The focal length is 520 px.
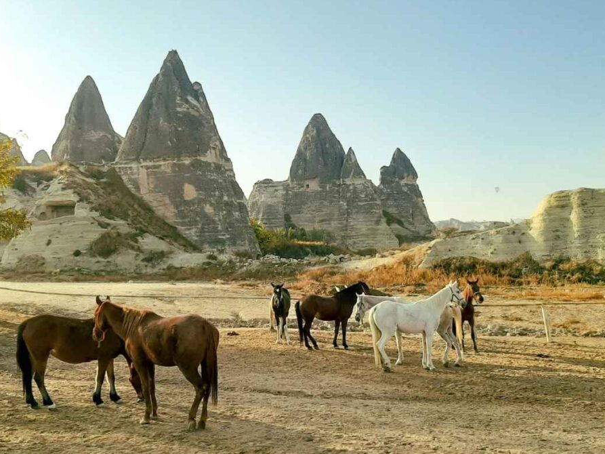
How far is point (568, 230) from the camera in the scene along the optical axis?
34762 mm

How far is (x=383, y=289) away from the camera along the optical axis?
30.3 meters

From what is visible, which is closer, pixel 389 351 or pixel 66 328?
pixel 66 328

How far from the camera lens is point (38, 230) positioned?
44360 mm

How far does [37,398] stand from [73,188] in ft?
149

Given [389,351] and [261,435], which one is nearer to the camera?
[261,435]

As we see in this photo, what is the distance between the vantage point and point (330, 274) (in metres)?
37.9

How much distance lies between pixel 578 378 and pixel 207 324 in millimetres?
7472

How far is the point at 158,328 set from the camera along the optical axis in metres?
6.65

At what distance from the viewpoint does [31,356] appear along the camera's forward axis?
745 cm

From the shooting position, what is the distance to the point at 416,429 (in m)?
6.50

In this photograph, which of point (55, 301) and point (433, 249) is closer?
point (55, 301)

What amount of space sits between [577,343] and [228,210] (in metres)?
46.4

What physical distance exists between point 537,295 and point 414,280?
337 inches

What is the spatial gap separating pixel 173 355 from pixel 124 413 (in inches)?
59.1

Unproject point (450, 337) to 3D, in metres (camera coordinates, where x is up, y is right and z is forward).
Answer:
(-2.46, 3.30, 11.52)

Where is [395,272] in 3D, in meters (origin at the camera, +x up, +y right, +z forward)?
(-3.09, 6.40, 35.44)

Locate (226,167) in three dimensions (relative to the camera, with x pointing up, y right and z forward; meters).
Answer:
(7.15, -9.06, 61.84)

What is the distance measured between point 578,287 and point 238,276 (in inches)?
911

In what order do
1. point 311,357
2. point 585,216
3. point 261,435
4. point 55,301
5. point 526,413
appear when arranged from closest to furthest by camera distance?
point 261,435
point 526,413
point 311,357
point 55,301
point 585,216

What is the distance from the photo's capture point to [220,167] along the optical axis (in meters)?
59.8

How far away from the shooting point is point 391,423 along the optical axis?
680 centimetres

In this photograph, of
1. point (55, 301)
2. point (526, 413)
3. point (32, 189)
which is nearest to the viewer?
point (526, 413)
